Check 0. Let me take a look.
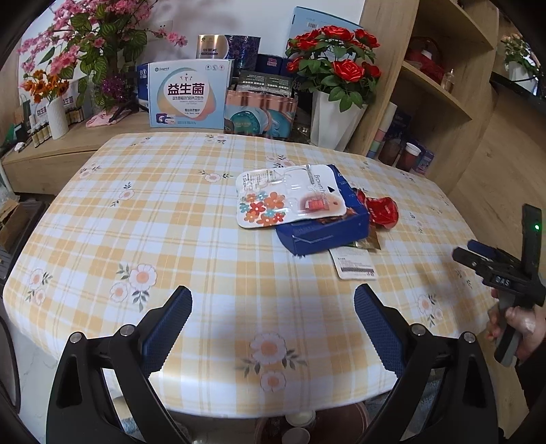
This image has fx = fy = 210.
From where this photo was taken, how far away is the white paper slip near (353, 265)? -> 27.7 cm
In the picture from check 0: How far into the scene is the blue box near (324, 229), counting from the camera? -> 26.6 cm
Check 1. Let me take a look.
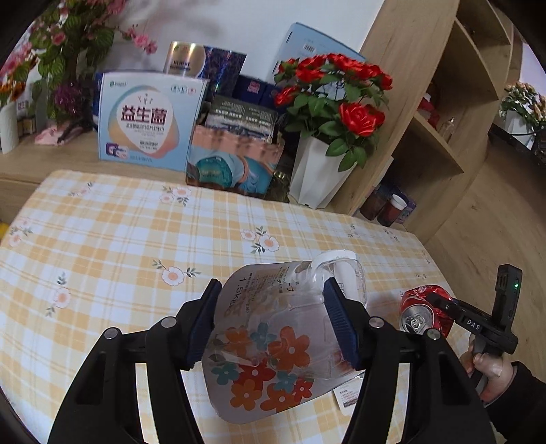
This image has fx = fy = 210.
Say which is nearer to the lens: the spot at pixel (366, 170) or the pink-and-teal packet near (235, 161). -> the pink-and-teal packet near (235, 161)
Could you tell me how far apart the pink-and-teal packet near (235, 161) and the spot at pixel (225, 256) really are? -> 21.2 cm
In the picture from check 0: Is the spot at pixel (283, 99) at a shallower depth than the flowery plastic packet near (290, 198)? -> no
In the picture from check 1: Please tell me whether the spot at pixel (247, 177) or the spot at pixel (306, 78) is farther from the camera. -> the spot at pixel (247, 177)
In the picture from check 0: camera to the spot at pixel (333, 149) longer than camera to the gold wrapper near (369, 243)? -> yes
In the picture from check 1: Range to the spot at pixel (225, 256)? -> 31.5 cm
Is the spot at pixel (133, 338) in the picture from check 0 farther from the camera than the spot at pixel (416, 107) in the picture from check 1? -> no
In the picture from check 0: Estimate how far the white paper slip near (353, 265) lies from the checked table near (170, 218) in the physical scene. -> 27.7 cm
